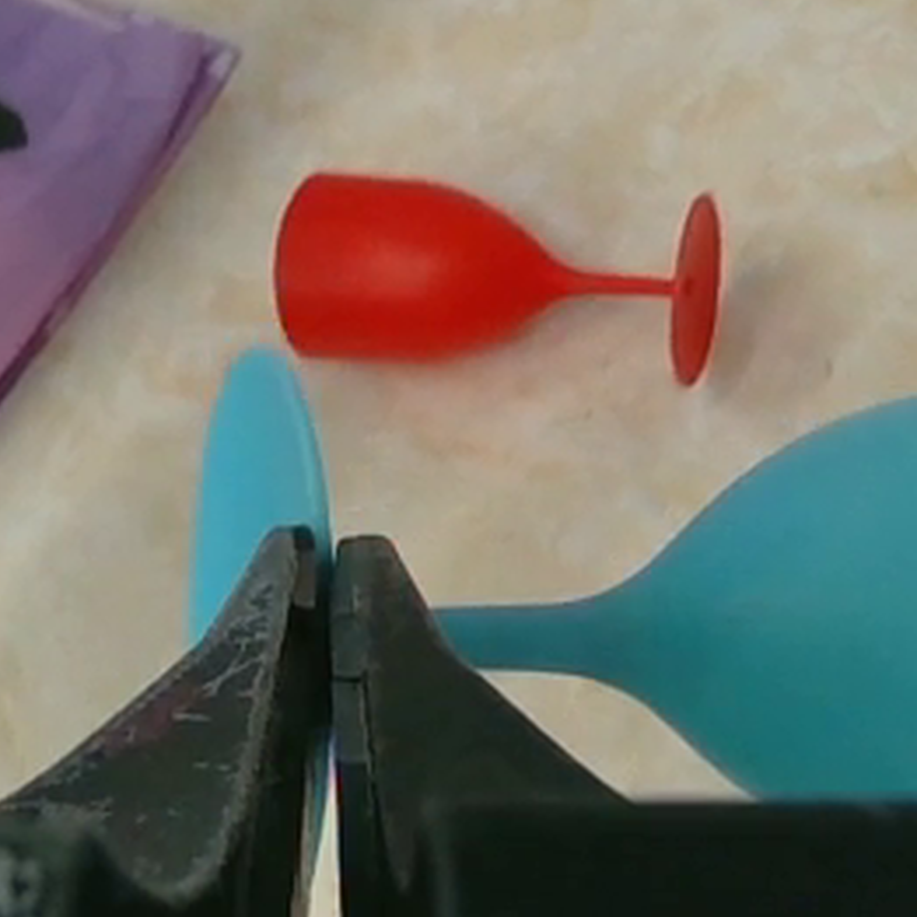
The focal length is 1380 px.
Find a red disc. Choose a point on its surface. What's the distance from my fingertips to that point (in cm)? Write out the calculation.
Where the fingertips would meet: at (336, 540), depth ≈ 14.9 cm
Red disc: at (701, 229), depth ≈ 51.9 cm
Forward = object depth − fingertip depth = 51.9 − 14.9 = 37.0 cm
Right of the fingertips ≈ 12.9 cm
Down from the fingertips ≈ -6.7 cm
Distance = √(forward² + right² + down²) = √(37.0² + 12.9² + (-6.7)²) = 39.8 cm
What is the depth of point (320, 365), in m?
0.63
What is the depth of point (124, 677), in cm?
59.2
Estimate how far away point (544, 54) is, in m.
0.66
